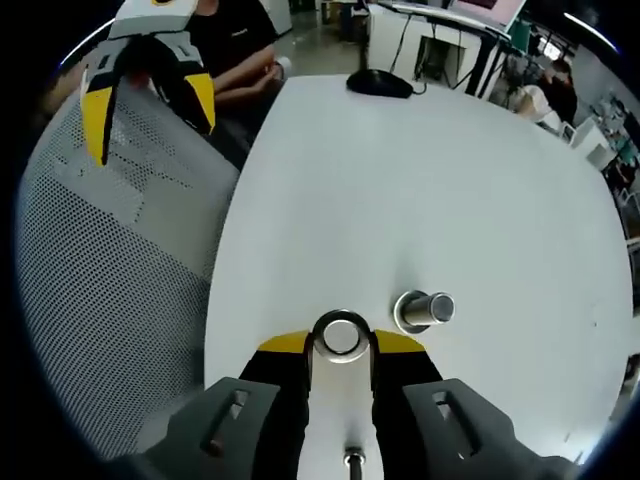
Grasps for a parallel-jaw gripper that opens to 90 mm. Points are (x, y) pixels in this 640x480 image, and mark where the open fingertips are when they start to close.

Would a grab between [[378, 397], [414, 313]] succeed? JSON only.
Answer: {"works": false, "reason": "finger_hits_object"}

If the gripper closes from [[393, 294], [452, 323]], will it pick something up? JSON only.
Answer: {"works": true}

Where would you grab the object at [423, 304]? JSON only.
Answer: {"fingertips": [[412, 337], [432, 286]]}

